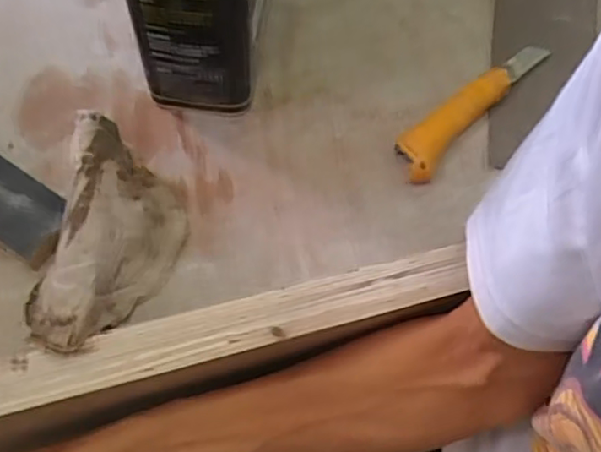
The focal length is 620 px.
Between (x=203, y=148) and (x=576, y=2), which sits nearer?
(x=203, y=148)

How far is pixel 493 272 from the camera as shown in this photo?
13.27 inches

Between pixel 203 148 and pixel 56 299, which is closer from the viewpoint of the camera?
pixel 56 299

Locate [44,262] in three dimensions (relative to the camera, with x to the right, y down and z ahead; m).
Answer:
(-0.186, 0.026, 0.448)

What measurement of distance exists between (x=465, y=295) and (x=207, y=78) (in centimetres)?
25.0

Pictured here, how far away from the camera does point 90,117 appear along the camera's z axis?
17.55 inches

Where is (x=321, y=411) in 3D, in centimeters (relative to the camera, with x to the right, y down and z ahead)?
(1.3, 11.9, 40.2)

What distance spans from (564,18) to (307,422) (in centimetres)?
43.3

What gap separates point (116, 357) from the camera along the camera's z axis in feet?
1.26

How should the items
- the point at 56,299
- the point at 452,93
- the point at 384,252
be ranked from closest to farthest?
the point at 56,299 → the point at 384,252 → the point at 452,93

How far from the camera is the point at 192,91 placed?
0.49 m

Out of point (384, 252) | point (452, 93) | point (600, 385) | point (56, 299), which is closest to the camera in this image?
point (600, 385)

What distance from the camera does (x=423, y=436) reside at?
0.40m

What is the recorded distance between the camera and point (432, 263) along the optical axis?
422mm

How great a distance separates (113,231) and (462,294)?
0.790 feet

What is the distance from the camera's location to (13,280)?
0.44 m

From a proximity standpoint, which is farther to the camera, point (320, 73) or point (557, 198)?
point (320, 73)

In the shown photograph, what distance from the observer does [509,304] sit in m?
0.33

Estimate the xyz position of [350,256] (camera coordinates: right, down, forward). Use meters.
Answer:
(0.038, 0.023, 0.466)

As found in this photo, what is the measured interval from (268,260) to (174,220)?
7.9cm

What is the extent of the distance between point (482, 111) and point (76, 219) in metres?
0.34

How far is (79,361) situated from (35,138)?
209mm

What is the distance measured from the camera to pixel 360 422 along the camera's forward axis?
0.40 m
